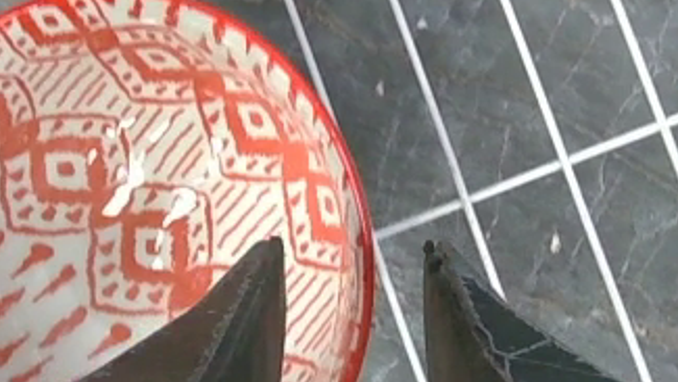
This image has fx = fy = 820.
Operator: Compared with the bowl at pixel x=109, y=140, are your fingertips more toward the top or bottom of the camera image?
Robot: bottom
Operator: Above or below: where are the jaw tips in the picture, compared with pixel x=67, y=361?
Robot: above
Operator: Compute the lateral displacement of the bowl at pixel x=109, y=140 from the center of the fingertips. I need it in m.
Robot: 0.063 to the left
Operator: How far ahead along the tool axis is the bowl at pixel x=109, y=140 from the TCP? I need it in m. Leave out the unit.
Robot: 0.058
